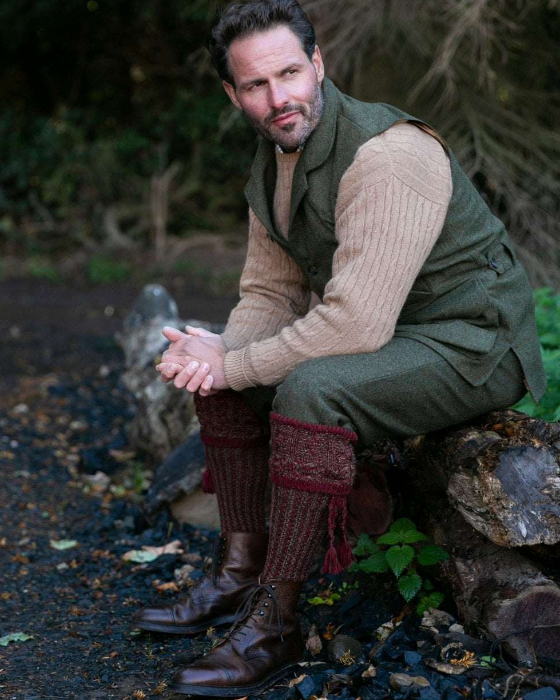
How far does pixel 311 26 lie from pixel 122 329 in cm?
466

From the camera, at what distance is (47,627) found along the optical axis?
2859 mm

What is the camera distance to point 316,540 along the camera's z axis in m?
2.37

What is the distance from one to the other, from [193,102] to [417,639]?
8.97 m

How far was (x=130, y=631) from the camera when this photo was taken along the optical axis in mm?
2804

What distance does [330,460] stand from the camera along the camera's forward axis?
7.43ft

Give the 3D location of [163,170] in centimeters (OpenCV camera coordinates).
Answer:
(-142, -218, 1043)

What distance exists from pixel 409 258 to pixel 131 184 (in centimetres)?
839

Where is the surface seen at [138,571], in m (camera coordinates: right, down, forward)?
(-0.54, 0.84, 3.26)

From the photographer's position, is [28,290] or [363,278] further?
[28,290]

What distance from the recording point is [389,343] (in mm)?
2419

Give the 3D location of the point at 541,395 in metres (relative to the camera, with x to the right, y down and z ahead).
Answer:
(0.78, 0.14, 2.57)

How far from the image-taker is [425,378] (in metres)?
2.36

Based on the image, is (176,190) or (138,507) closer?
(138,507)

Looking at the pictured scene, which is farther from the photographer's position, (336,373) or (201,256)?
(201,256)

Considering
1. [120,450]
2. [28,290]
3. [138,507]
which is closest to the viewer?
[138,507]

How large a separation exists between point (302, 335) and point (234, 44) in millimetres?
894

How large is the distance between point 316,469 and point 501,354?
65 cm

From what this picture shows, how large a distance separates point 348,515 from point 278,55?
145cm

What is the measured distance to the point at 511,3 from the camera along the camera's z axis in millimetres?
5679

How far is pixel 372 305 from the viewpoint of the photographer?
7.63 feet

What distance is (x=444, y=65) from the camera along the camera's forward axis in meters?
4.59

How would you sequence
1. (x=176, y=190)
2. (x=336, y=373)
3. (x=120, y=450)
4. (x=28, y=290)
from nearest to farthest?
(x=336, y=373), (x=120, y=450), (x=28, y=290), (x=176, y=190)
